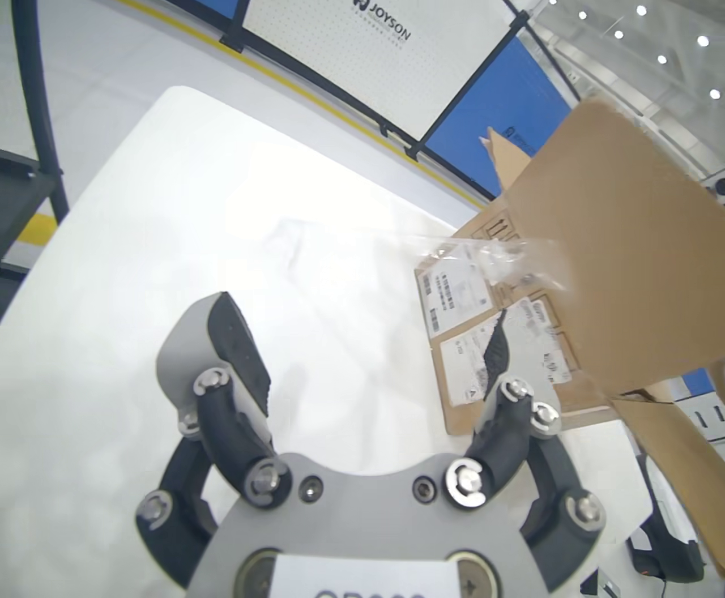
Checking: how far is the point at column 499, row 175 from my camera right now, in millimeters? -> 323
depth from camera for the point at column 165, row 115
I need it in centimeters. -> 28.8
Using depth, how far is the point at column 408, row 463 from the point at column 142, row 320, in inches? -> 10.1
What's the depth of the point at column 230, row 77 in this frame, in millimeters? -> 1428
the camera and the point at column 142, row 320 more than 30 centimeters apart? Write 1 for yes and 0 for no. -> 0
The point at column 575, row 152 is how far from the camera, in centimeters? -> 23.0
